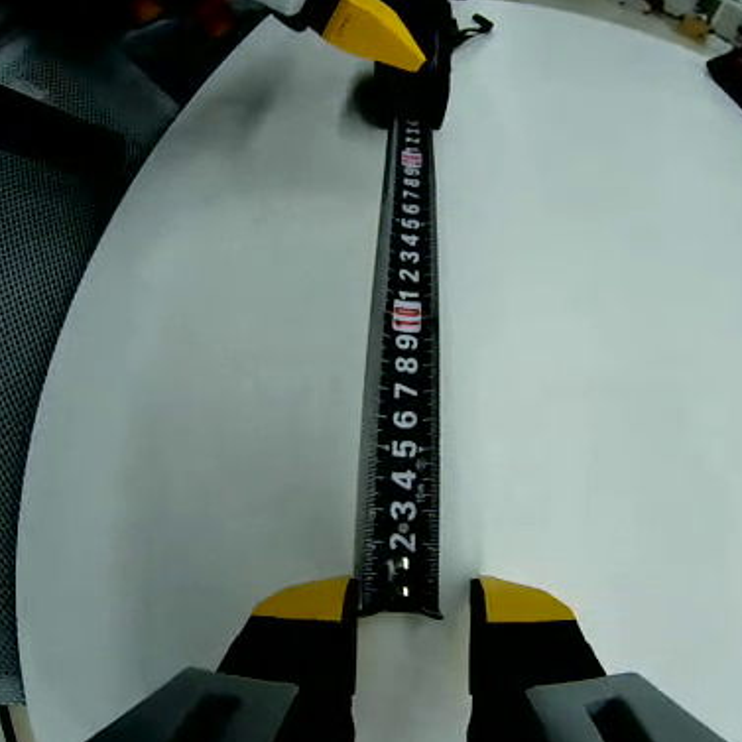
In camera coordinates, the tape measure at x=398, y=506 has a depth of 12.3 cm.
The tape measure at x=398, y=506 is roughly 2.4 cm across.
